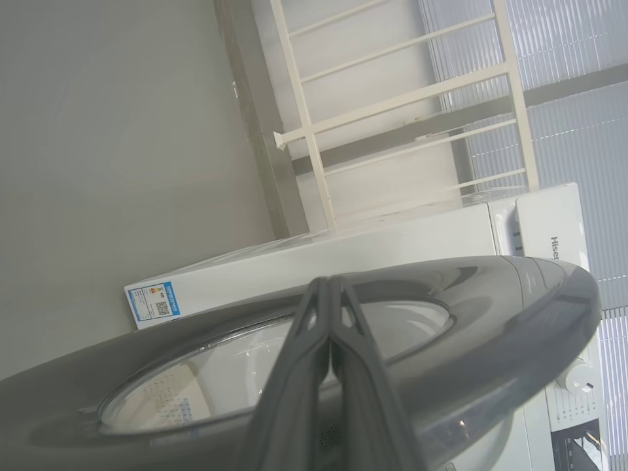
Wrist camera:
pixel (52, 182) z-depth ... 54.2 centimeters
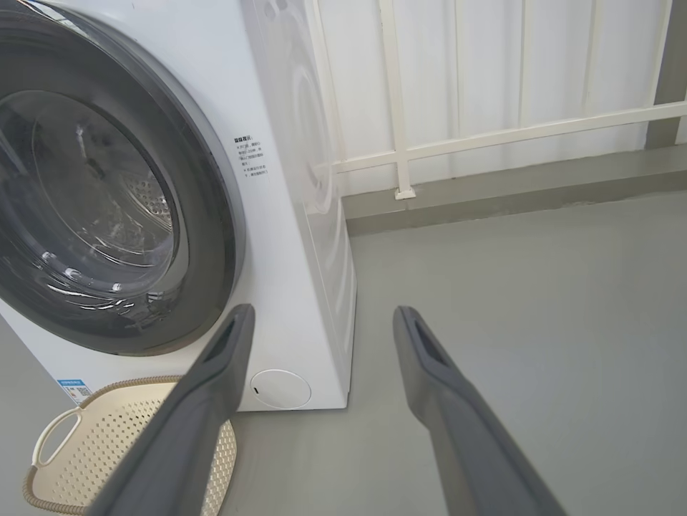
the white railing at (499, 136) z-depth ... 113.4 centimeters
